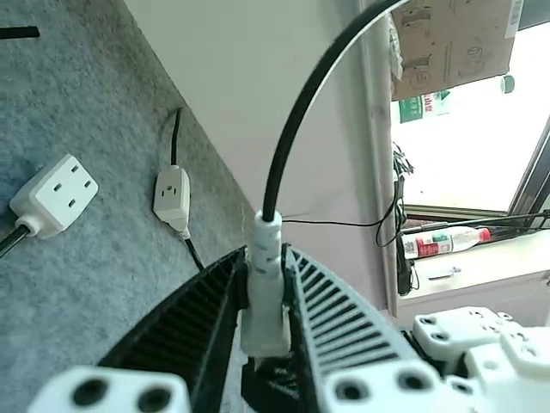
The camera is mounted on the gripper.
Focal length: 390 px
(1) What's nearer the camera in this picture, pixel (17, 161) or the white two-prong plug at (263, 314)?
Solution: Pretty sure it's the white two-prong plug at (263, 314).
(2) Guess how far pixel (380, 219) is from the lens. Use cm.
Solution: I'd estimate 84.7 cm.
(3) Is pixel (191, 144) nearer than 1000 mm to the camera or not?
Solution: Yes
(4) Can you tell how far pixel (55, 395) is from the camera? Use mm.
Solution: Its depth is about 68 mm.
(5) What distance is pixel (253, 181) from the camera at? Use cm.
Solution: About 69.4 cm from the camera.
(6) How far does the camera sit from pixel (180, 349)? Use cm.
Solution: 8.7 cm from the camera.
